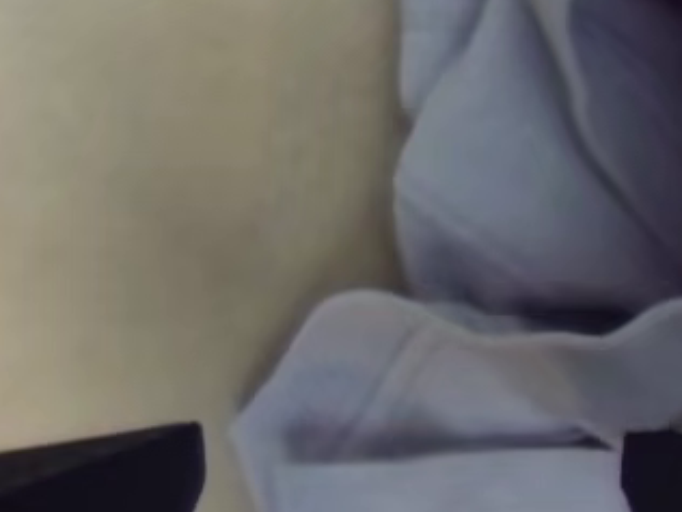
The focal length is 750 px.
the spot at pixel (244, 301) → the spot at pixel (449, 156) length (centimeters) ... 6.0
distance between the spot at pixel (475, 147) and the spot at pixel (624, 33) (centimeters) ... 3.4
viewer distance to the spot at pixel (124, 322) (centimeters) ... 16.3
true distance the spot at pixel (540, 214) to the spot at pixel (124, 322) (centimeters) ... 9.4
farther one between the spot at pixel (475, 147) and the spot at pixel (244, 301) ... spot at pixel (244, 301)
